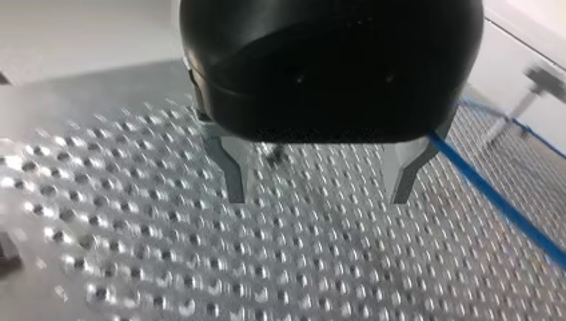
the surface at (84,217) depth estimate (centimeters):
23.0
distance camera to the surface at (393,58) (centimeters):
7.7
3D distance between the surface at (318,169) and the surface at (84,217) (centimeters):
18.7
